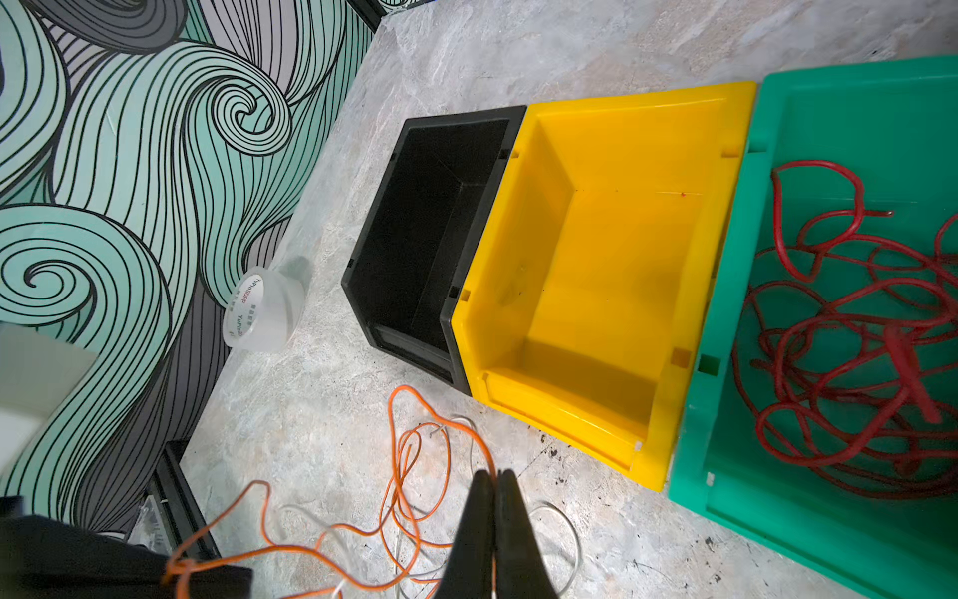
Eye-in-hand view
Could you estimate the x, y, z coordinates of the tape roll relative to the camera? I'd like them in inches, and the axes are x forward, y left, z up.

15.5, 10.5, -0.7

